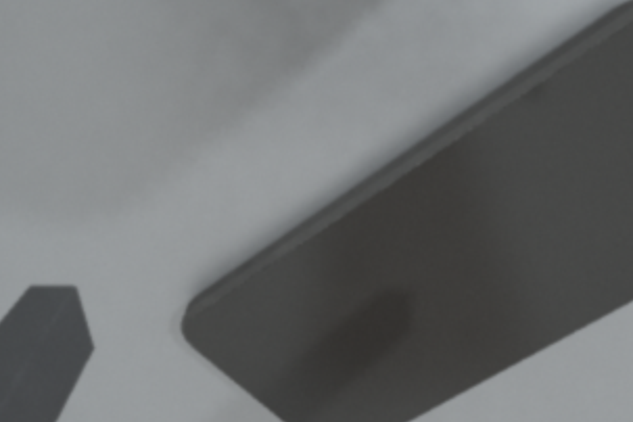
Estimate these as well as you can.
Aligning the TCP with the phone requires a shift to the right.
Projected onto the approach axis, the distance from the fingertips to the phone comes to six centimetres.
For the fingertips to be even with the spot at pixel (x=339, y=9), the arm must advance seven centimetres.
